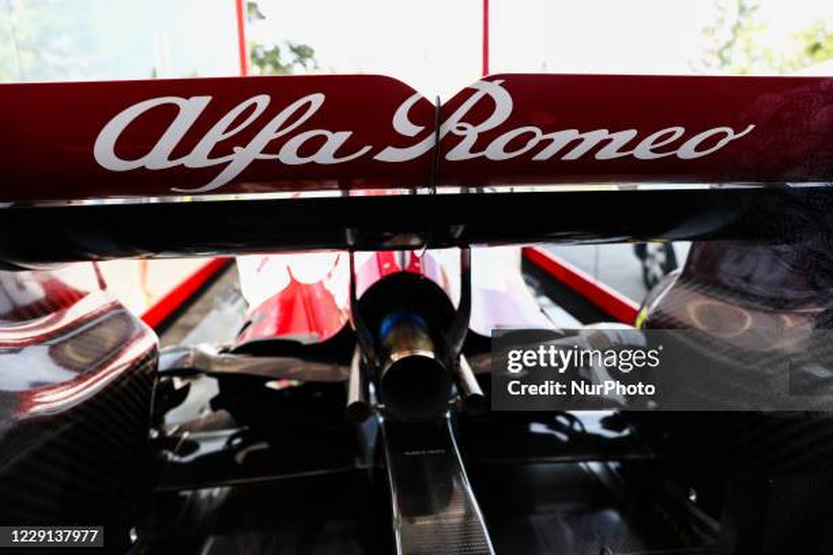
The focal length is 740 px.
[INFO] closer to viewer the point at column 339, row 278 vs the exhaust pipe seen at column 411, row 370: The exhaust pipe seen at column 411, row 370
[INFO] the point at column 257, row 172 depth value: 100.2cm
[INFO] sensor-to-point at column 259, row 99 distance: 94.6cm
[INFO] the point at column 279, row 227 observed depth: 111.0cm
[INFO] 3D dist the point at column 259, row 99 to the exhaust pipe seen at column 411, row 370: 53.6cm
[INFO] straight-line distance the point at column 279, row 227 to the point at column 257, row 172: 12.8cm
